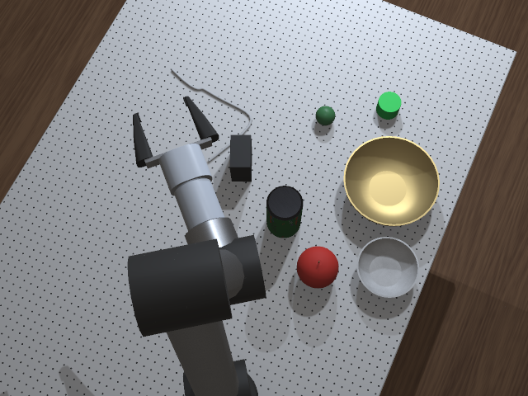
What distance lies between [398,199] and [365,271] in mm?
163

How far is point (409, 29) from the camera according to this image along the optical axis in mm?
1522

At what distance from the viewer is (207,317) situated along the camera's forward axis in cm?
75.6

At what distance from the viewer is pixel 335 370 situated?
50.76 inches

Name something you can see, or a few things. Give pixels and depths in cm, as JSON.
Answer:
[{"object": "ball", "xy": [325, 115], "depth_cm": 141.5}, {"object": "bowl", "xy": [388, 266], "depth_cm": 134.7}]

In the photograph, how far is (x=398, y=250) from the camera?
1.346 m

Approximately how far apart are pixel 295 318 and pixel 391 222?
0.258 m

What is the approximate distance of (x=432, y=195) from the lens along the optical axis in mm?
1360

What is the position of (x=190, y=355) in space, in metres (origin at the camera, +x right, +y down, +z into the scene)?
(-0.090, 0.192, 0.868)

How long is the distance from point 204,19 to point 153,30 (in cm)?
11.2

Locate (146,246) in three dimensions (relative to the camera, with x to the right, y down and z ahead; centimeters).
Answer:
(-22.7, 9.3, 136.9)

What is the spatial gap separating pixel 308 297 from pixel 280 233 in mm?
130

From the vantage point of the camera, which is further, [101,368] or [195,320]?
[101,368]

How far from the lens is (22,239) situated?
4.513ft

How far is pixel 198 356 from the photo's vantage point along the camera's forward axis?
34.41 inches

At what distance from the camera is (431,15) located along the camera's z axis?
2.400 m

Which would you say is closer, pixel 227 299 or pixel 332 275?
pixel 227 299

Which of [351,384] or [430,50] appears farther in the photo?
[430,50]
